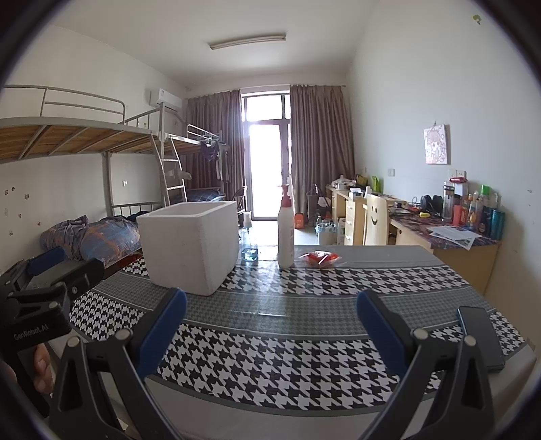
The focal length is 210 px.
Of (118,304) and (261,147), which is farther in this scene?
(261,147)

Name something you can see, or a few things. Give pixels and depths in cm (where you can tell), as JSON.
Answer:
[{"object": "soft red packet", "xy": [320, 259], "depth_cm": 49.2}, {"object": "houndstooth tablecloth", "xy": [304, 359], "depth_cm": 22.9}, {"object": "dark phone", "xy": [480, 335]}, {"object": "white foam box", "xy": [191, 243], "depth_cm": 34.8}, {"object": "small glass container", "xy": [250, 254]}, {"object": "tall white pump bottle", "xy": [286, 233], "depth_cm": 47.4}]

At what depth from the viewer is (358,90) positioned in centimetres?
258.3

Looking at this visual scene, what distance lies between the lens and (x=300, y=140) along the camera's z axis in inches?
140.48

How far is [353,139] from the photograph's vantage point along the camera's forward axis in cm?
334.8

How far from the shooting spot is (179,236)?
1.149 ft

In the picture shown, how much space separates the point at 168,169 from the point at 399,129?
99.86 inches

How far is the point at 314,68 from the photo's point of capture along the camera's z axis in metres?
2.996

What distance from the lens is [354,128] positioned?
10.563 feet

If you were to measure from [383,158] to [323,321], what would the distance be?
98.12 inches

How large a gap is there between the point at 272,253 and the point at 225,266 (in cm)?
18.0

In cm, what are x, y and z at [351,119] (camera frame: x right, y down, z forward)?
(152.2, -209.3, 331.3)

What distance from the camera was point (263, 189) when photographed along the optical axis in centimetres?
403.8

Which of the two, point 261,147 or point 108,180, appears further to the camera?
point 261,147

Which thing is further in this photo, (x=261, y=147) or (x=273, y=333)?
(x=261, y=147)

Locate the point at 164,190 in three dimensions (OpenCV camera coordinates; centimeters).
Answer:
(-103.0, -38.7, 179.5)

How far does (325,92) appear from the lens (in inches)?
128.00

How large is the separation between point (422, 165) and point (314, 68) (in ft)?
10.057
